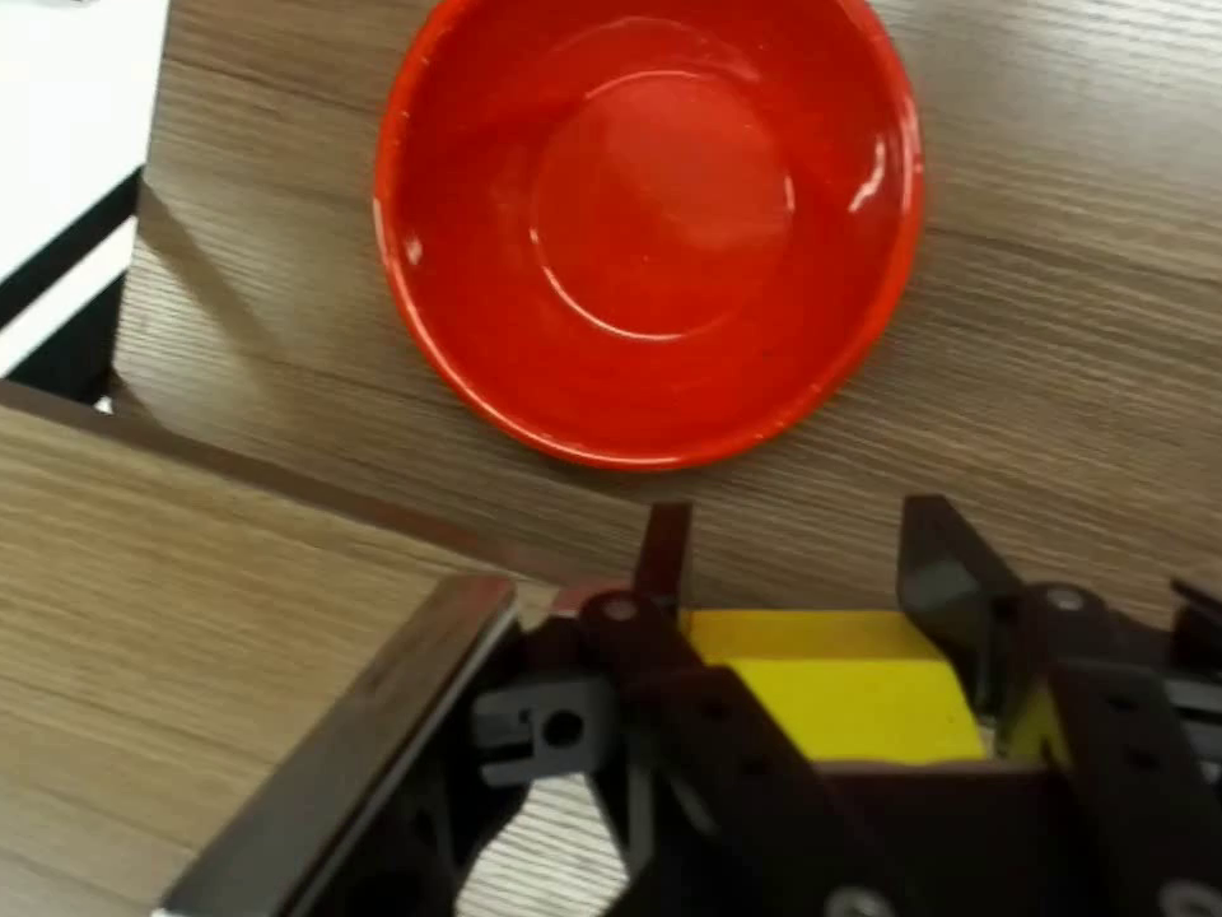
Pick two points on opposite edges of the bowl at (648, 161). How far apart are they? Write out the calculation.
Physical size ≈ 15.5 cm
Edge pixels: (377, 234), (917, 234)
Apparent size = 917 - 377 = 540 px
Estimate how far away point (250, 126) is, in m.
0.341
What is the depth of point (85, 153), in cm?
109.7
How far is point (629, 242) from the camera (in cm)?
32.2
